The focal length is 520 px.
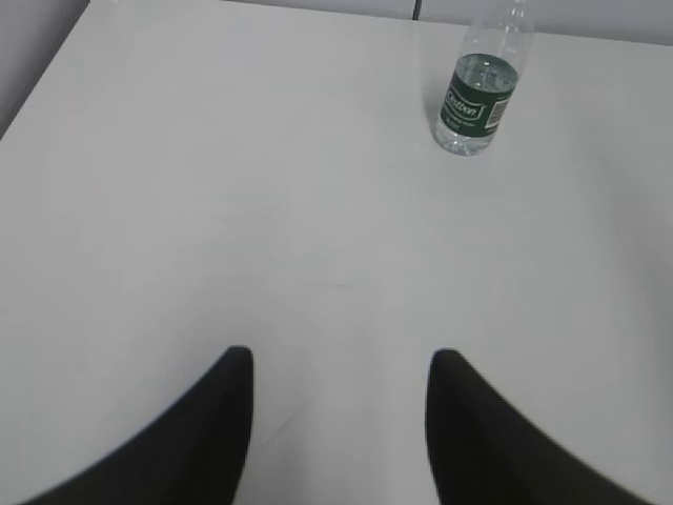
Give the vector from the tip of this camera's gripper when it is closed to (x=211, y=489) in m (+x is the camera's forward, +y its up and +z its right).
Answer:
(-0.036, -0.009, -0.022)

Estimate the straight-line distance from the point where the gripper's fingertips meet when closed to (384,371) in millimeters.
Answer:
240

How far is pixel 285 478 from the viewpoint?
0.304 metres

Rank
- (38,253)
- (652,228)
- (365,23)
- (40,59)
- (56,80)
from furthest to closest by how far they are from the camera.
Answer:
(365,23) → (40,59) → (56,80) → (652,228) → (38,253)

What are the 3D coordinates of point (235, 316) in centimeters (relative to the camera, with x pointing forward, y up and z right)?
(36.8, -5.8, -7.2)

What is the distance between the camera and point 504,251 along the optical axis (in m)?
0.428

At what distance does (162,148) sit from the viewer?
1.550 feet

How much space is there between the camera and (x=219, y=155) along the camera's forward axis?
1.555 ft

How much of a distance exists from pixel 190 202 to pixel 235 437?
1.168 ft

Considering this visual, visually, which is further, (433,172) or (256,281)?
(433,172)

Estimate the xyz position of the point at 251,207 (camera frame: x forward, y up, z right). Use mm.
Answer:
(435, 23, -71)

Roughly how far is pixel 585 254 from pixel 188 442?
42.5 centimetres

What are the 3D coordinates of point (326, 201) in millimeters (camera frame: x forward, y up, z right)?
(448, 29, -9)

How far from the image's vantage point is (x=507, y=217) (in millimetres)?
454

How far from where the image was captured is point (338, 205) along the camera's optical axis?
17.55 inches

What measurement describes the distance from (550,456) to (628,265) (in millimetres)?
410

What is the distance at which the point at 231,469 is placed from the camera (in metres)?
0.097

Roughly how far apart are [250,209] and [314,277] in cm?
8.6

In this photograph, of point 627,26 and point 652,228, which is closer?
point 652,228

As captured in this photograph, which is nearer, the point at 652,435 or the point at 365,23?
the point at 652,435

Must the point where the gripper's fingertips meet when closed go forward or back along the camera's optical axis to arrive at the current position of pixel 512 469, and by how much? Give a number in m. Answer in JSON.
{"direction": "back", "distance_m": 0.047}

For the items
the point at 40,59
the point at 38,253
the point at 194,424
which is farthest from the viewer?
the point at 40,59

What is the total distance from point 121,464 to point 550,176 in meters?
0.492

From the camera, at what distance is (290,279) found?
392 millimetres

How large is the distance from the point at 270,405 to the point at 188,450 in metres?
0.267

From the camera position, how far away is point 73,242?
15.60 inches

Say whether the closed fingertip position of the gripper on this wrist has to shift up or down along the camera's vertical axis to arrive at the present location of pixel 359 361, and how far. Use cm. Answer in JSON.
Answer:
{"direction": "down", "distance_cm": 5.5}
